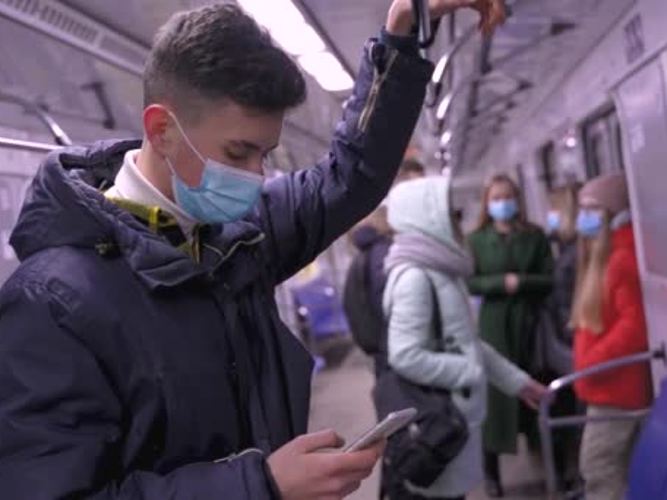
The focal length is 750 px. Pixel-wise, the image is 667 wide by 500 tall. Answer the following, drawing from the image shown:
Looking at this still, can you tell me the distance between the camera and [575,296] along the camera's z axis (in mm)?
3495

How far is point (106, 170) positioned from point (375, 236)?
2.15 meters

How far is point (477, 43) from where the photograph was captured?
398 centimetres

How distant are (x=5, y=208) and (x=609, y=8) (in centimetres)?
281

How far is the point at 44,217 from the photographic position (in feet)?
3.82

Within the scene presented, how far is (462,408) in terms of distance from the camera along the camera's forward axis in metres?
2.66

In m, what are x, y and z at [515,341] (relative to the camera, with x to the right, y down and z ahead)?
(1.04, 0.52, 4.35)

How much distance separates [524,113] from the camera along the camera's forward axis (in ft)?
22.2

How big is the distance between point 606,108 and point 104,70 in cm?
259

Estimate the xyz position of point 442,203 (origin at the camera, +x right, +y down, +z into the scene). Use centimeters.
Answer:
(40, -17, 277)

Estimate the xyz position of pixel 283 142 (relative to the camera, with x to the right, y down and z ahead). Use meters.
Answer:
(-0.44, -0.94, 6.52)

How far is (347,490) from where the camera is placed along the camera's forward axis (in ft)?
3.67

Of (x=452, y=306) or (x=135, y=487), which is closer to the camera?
(x=135, y=487)

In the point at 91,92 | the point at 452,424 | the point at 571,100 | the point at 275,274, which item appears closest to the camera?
the point at 275,274

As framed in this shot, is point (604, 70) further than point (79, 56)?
Yes

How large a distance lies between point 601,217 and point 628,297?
1.26 ft

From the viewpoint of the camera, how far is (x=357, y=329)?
129 inches

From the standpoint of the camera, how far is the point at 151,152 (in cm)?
131

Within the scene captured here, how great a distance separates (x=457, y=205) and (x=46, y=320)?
2.07 m

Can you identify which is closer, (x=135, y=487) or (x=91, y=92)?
(x=135, y=487)

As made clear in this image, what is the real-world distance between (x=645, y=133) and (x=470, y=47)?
1.39 metres

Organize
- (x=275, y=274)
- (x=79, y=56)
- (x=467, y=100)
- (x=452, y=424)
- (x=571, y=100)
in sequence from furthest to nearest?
(x=467, y=100)
(x=571, y=100)
(x=79, y=56)
(x=452, y=424)
(x=275, y=274)

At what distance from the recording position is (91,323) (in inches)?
42.7
